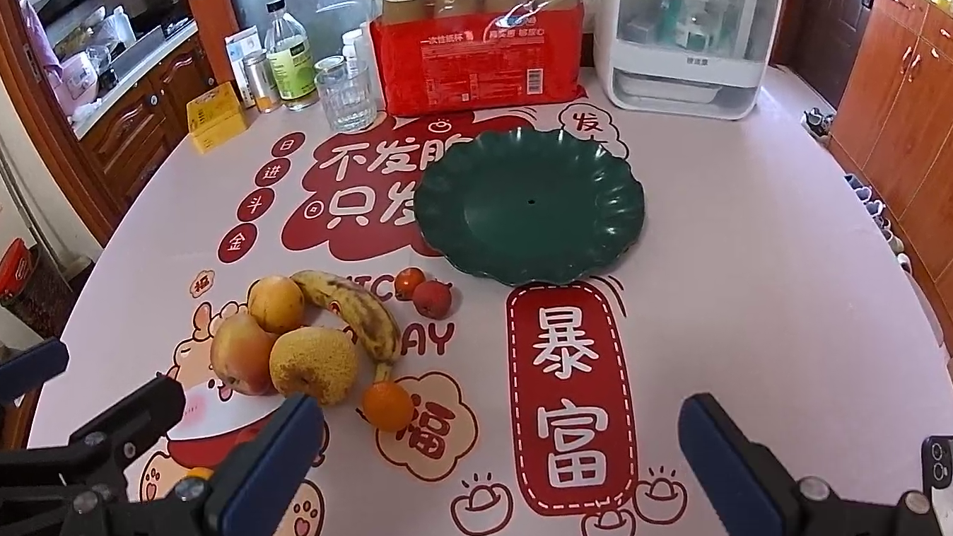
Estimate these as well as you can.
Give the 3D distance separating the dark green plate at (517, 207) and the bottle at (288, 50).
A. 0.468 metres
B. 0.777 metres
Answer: A
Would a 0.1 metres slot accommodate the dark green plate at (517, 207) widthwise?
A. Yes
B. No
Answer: B
